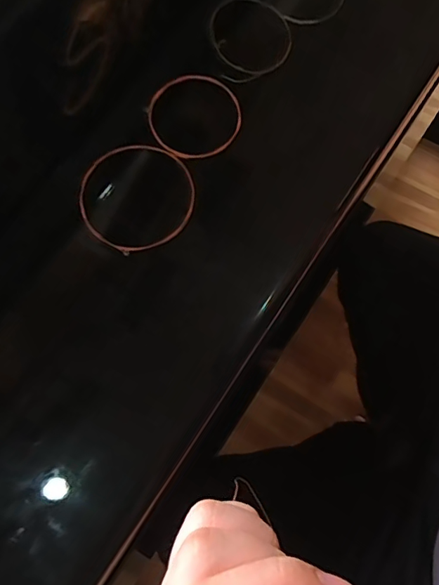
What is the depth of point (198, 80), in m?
0.350
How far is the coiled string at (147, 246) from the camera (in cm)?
33.8
